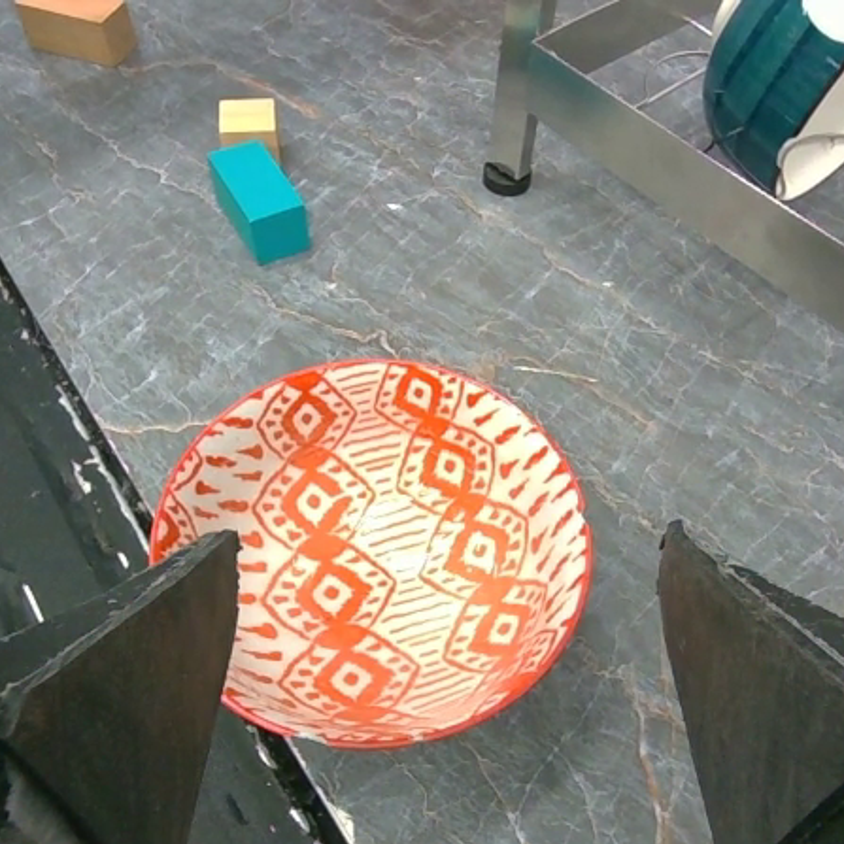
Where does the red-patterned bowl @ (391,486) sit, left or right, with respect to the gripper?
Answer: For the red-patterned bowl @ (391,486), it's left.
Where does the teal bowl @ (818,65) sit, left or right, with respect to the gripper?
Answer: For the teal bowl @ (818,65), it's right.
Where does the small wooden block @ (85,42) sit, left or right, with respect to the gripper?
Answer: For the small wooden block @ (85,42), it's left.
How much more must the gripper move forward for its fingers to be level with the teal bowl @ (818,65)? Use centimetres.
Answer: 18.9 centimetres along the approach axis.
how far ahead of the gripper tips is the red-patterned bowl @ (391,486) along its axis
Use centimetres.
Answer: Roughly 8.2 centimetres.
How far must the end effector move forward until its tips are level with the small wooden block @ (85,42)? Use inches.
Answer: About 13.7 inches.
